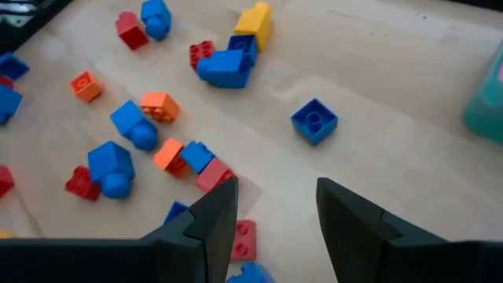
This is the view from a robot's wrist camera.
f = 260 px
With x counting up from the image's left edge, would assigning the red block at (130,31)'s x to the red single-stud brick at (244,252) by mistake give an x that is too large or too small? too small
To crop the red single-stud brick at (244,252) out of this picture while leaving the red block at (130,31) in, which edge, right or left, should the crop come from? right
